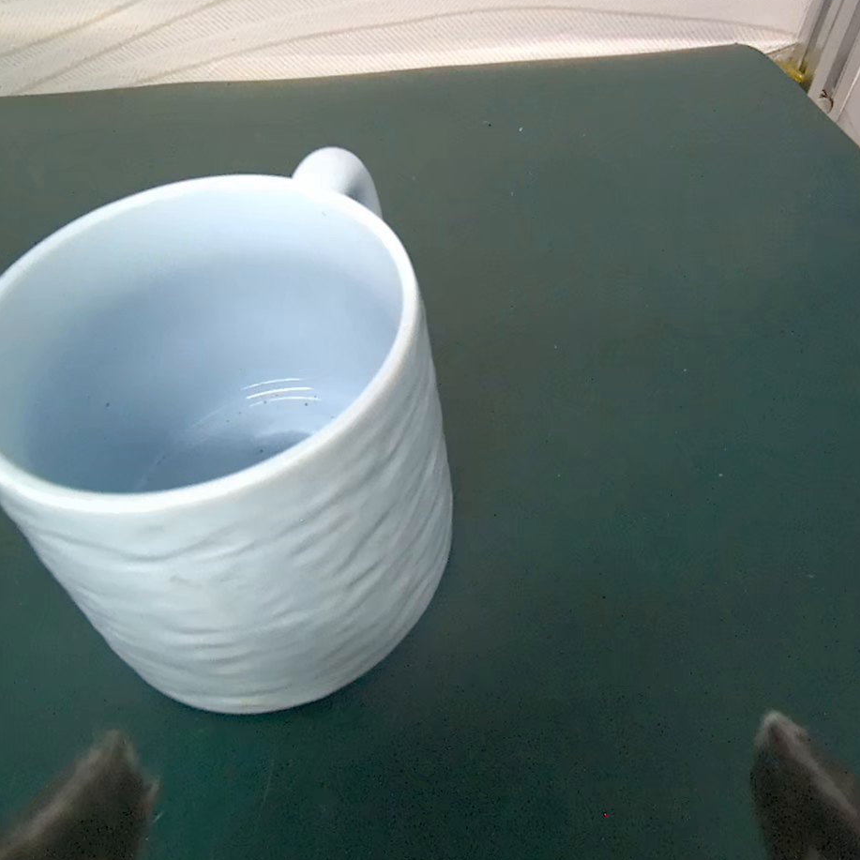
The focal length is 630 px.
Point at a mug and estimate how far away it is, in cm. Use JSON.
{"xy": [280, 581], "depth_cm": 13.3}
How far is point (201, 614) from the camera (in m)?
0.135
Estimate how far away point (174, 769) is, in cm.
16.0
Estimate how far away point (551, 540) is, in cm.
19.9
